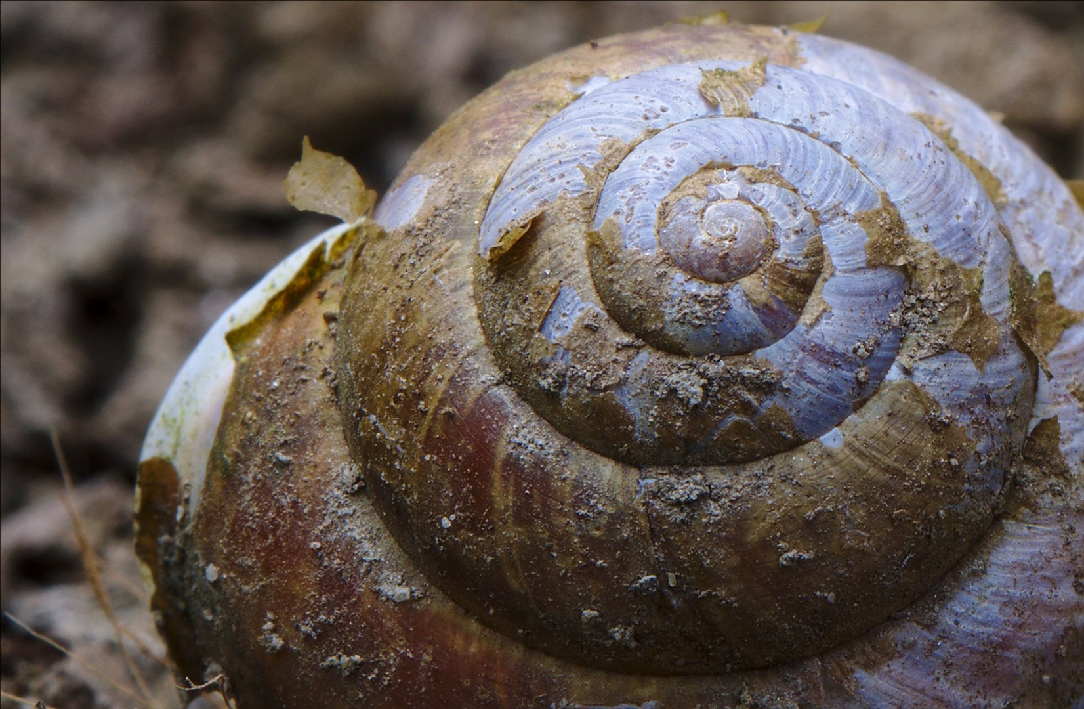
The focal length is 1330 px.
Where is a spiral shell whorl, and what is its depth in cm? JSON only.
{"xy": [689, 367], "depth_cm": 4.3}
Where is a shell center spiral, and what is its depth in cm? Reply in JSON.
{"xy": [714, 236], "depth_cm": 4.2}
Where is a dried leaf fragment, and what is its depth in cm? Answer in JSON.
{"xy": [327, 186], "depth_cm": 5.1}
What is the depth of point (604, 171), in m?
0.04
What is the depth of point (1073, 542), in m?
0.05
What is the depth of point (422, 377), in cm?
4.5
